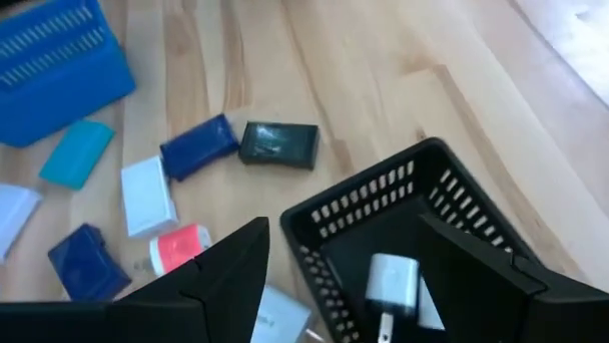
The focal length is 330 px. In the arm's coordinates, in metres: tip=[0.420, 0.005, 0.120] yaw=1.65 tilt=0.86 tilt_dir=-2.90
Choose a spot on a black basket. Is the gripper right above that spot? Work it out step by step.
Black basket: at (351, 224)
Spot straight below the gripper: (367, 287)
Gap right in the image ≈ -0.010 m
Gap up in the image ≈ 0.047 m
Image right, in the arm's axes = (cos(yaw), sin(yaw)) = (cos(1.65), sin(1.65)) = (-0.079, 0.997)
Image up, in the arm's axes = (-sin(yaw), cos(yaw)) = (-0.997, -0.079)
Move = gap right · image right + gap up · image up = -0.010 · (-0.079, 0.997) + 0.047 · (-0.997, -0.079) = (-0.046, -0.014) m
Goal = tip + move = (0.420, 0.005) + (-0.046, -0.014) = (0.374, -0.009) m
Length of the move = √((-0.046)² + (-0.014)²) = 0.048 m
Lined up (within 0.02 m)? 0.048 ≥ 0.02, so no
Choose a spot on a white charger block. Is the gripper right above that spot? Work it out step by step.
White charger block: at (150, 209)
Spot straight below the gripper: (367, 287)
Gap right in the image ≈ -0.164 m
Gap up in the image ≈ 0.063 m
Image right, in the arm's axes = (cos(yaw), sin(yaw)) = (cos(1.65), sin(1.65)) = (-0.079, 0.997)
Image up, in the arm's axes = (-sin(yaw), cos(yaw)) = (-0.997, -0.079)
Move = gap right · image right + gap up · image up = -0.164 · (-0.079, 0.997) + 0.063 · (-0.997, -0.079) = (-0.050, -0.168) m
Goal = tip + move = (0.420, 0.005) + (-0.050, -0.168) = (0.370, -0.163) m
Length of the move = √((-0.050)² + (-0.168)²) = 0.175 m
Lined up (within 0.02 m)? 0.175 ≥ 0.02, so no
